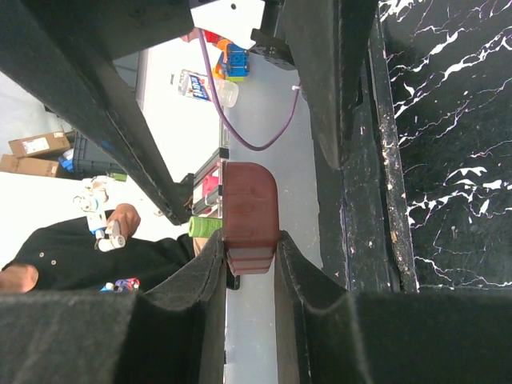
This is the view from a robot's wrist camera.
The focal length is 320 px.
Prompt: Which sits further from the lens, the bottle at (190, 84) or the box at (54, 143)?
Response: The box

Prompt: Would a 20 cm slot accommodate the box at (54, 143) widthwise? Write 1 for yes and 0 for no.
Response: 1

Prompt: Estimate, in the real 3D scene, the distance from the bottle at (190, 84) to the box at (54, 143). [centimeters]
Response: 188.0 cm

